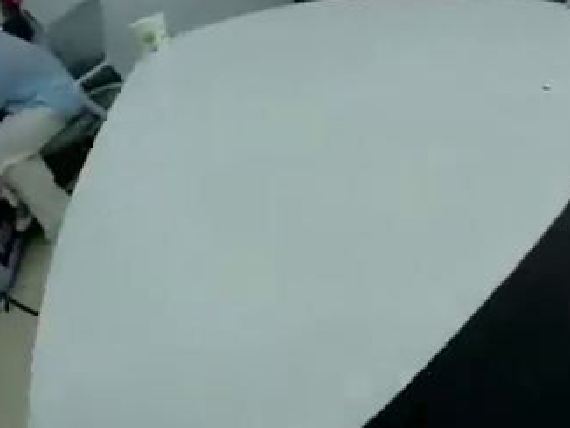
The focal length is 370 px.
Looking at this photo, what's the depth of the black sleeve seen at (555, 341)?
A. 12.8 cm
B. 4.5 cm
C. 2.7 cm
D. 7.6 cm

A

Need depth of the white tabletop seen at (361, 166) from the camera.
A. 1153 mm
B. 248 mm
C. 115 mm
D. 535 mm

B

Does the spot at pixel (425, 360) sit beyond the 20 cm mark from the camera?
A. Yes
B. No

B

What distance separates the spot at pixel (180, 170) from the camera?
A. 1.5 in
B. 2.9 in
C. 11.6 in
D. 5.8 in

C

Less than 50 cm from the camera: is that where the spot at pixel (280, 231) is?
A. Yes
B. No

A

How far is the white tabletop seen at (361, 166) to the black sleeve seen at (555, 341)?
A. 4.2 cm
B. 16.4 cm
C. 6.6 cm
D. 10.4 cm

B

